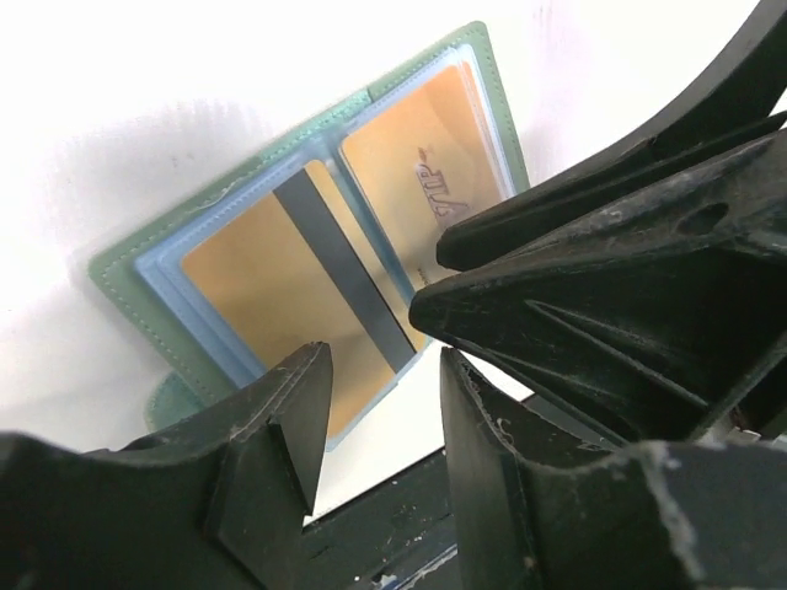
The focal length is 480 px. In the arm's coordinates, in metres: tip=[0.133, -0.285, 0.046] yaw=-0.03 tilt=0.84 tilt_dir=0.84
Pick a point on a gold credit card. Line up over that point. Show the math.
Gold credit card: pixel (290, 273)
Spot straight below the gripper: (336, 324)
Error right in the picture ≈ -0.016 m
Error up in the picture ≈ 0.021 m
Picture right, in the arm's axes = (cos(yaw), sin(yaw)) = (cos(-0.03), sin(-0.03)) = (1.000, -0.030)
Picture up, in the arm's axes = (-sin(yaw), cos(yaw)) = (0.030, 1.000)
Move = error right * picture right + error up * picture up = -0.016 * (1.000, -0.030) + 0.021 * (0.030, 1.000) = (-0.015, 0.021) m
New position = tip + move = (0.133, -0.285) + (-0.015, 0.021) = (0.118, -0.264) m
Length of the move = sqrt((-0.015)^2 + 0.021^2) = 0.026 m
Lined up before moving (within 0.02 m)? 0.026 >= 0.02, so no
